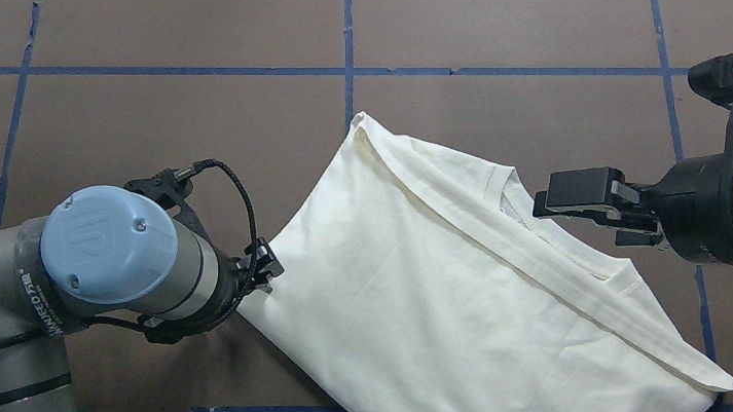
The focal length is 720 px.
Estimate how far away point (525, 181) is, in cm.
84.7
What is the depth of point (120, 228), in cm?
46.2
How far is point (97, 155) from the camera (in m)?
0.86
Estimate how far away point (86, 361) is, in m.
0.77
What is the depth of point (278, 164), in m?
0.86
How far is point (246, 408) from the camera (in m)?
0.76
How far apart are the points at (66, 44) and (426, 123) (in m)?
0.46
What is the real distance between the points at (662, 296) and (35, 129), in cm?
75.2
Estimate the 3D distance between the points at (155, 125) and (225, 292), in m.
0.32
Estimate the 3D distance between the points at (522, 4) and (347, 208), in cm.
36.6
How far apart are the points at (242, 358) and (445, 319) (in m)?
0.22
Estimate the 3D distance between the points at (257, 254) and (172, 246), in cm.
18.7
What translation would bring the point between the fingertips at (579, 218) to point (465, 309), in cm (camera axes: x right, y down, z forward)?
-7.2, 11.5, 17.8
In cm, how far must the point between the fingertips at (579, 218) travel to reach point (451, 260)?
22.6
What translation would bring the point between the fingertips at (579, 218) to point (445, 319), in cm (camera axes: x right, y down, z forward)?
-9.4, 12.4, 17.0
